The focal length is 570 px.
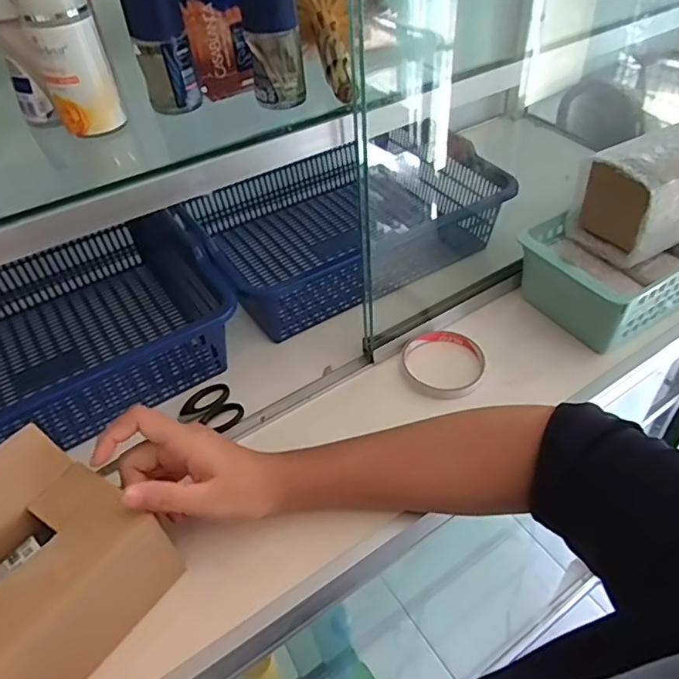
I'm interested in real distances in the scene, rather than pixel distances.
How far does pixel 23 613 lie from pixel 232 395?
242 millimetres

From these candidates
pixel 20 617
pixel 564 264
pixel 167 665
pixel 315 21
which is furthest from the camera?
pixel 564 264

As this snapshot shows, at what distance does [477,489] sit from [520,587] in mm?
975

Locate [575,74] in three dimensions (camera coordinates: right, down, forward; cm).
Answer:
(66.3, -74.4, 155.4)

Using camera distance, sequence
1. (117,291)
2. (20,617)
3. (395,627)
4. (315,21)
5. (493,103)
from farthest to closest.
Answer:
(395,627)
(493,103)
(117,291)
(315,21)
(20,617)

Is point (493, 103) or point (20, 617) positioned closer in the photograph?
point (20, 617)

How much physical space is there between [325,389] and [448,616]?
0.993 m

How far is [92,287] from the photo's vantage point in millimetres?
682

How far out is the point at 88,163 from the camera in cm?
42.7

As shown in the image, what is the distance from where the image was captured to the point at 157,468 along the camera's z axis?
42.1cm

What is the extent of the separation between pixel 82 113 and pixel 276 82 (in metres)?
0.128

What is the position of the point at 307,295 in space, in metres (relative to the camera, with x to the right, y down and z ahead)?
(-0.035, -0.049, 0.643)

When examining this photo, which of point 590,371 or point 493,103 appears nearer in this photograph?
point 590,371

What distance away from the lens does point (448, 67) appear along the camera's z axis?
206.1 centimetres

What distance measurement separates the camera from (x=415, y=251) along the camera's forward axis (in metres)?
0.692

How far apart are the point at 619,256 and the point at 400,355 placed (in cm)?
24.8

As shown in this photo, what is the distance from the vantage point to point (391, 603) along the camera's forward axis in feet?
4.443

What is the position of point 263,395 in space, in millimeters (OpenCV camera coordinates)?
(-71, 54, 545)

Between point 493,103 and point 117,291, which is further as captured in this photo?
point 493,103

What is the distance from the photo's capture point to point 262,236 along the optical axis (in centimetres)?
72.6

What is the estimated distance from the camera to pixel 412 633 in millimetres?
1324

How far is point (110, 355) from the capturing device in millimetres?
602

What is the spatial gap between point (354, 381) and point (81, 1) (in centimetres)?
35.9
